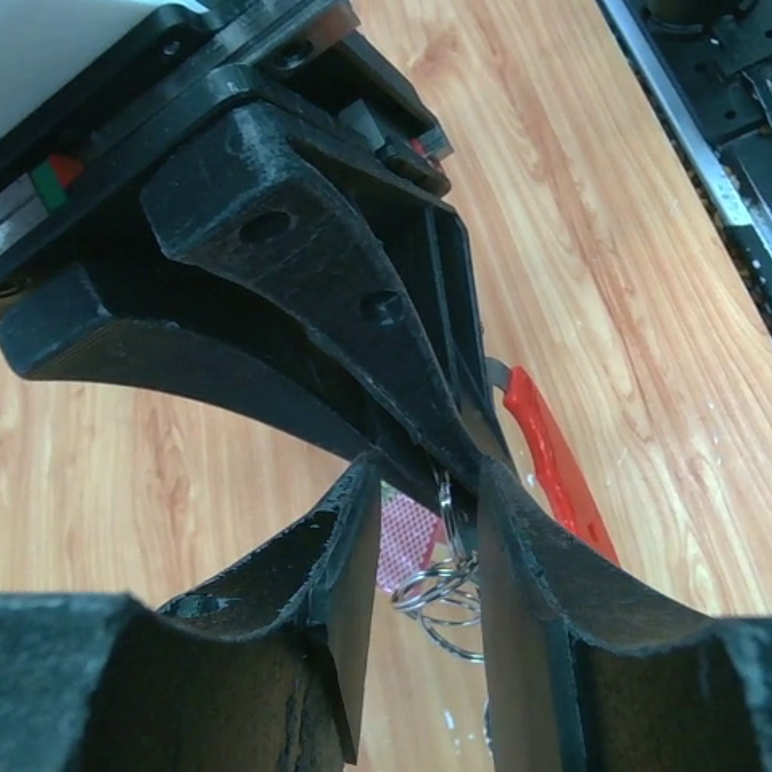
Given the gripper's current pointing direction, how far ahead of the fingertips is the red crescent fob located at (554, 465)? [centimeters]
4.1 centimeters

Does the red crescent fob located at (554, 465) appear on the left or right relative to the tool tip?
Right

